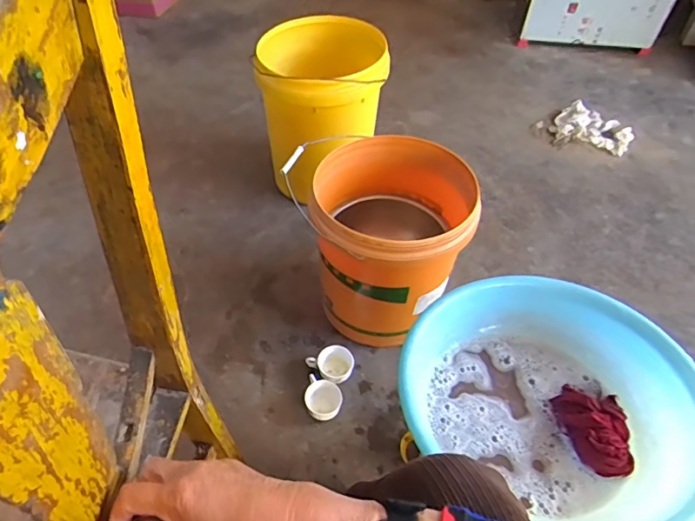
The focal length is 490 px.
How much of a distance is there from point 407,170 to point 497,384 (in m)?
0.48

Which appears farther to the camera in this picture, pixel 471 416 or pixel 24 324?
pixel 471 416

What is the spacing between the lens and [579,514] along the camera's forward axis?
1.953 feet

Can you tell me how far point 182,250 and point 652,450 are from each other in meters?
1.02

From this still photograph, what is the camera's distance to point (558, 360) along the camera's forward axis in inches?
29.30

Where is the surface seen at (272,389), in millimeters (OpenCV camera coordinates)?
(-156, 267, 985)

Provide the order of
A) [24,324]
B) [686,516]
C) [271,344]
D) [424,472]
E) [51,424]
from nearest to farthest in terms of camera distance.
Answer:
[24,324] → [51,424] → [424,472] → [686,516] → [271,344]

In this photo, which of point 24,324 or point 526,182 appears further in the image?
point 526,182

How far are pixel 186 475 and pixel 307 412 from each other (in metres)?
0.63

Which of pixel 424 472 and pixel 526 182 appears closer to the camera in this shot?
pixel 424 472

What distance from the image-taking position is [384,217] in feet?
3.49

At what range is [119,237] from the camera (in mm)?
327

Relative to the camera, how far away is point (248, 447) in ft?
2.90

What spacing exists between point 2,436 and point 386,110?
166.5 centimetres

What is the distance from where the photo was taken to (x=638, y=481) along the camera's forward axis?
60.7cm

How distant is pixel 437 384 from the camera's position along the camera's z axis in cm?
70.3

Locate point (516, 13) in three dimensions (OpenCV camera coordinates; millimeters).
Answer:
(709, -1050, 2262)

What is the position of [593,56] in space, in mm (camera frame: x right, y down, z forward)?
(915, -763, 2012)

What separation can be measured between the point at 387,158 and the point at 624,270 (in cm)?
64.7

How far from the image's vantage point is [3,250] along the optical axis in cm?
114.9

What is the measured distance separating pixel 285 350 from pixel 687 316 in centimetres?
87.8

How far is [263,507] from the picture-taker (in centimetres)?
32.0

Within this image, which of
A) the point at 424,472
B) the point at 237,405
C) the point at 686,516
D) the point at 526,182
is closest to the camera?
the point at 424,472
